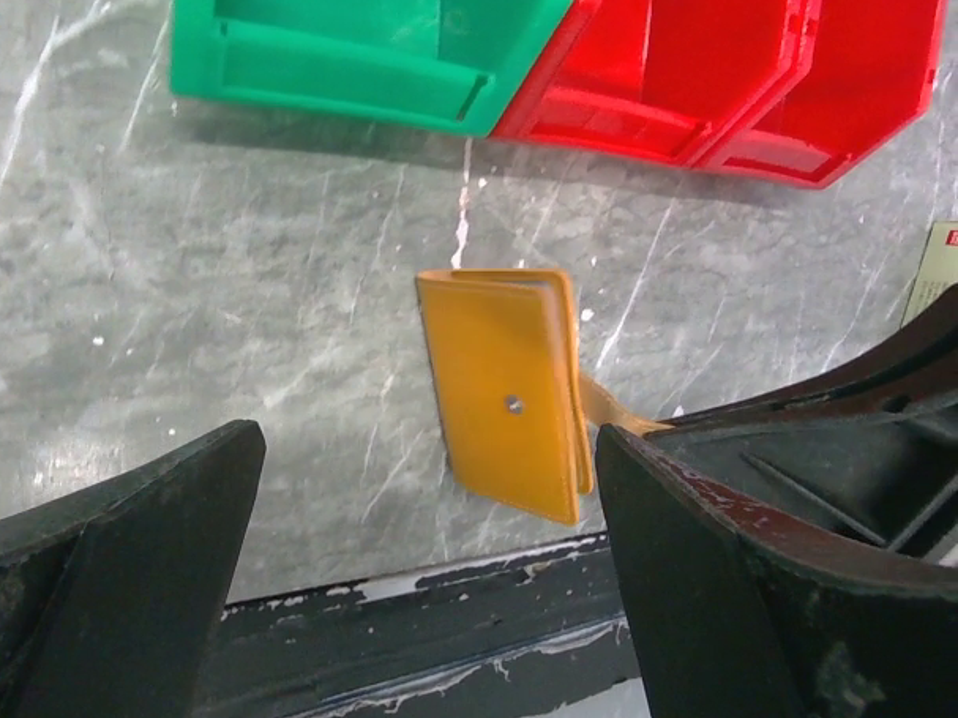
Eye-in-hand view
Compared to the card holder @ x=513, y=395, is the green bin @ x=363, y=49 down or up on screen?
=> up
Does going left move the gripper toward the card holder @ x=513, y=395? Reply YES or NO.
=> NO
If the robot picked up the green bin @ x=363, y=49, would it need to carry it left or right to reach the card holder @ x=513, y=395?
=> right
